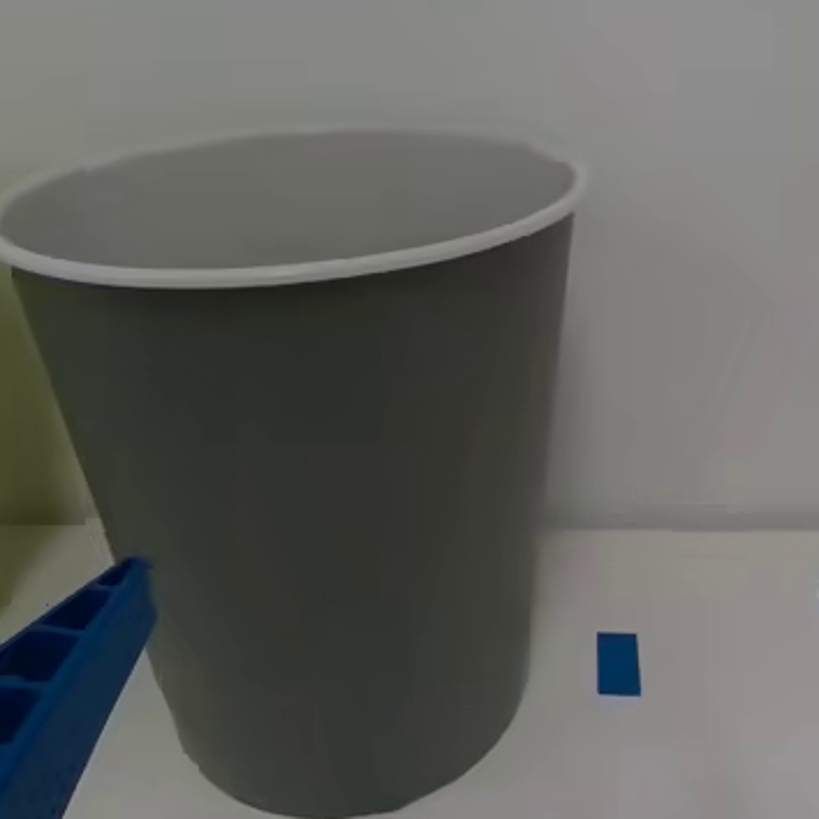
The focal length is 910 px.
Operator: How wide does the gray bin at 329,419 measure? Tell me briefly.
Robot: Just about 0.164 m.
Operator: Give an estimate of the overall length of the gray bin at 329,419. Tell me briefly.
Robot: I make the gray bin at 329,419 about 0.274 m.
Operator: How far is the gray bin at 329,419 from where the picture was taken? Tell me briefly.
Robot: That's 0.261 m.
